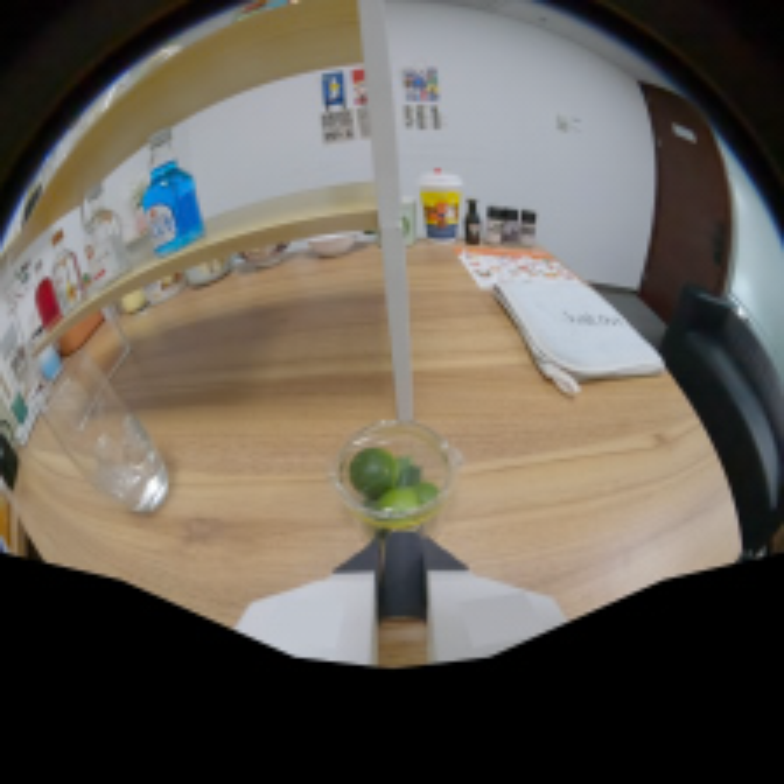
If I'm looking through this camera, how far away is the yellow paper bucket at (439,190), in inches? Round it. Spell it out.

eighteen inches

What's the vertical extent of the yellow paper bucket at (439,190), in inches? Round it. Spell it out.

six inches

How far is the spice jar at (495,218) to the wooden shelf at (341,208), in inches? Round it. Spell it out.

twenty inches

